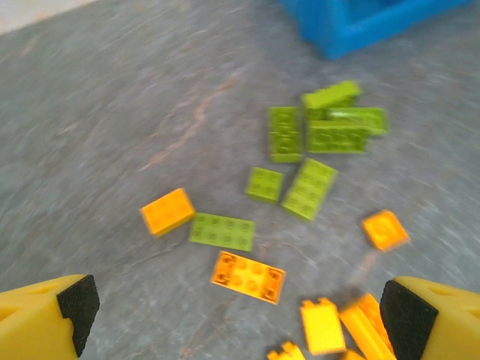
The lateral correction needed for the long green brick @ (222, 231) is to the left.
You point straight at the bin @ (360, 22) after moving 0.14 metres right and 0.09 metres up.
Aligning the TCP with the green legos @ (331, 124) requires a shift to the right.
In the gripper's forward direction, the gap from the tips to the flat orange brick @ (247, 276) measures 0.14 metres.
The bin @ (360, 22) lies ahead of the gripper tips, along the gripper axis, by 0.33 metres.
Counting only the direction the gripper points, the long green brick @ (222, 231) is ahead of the jaw tips by 0.19 metres.
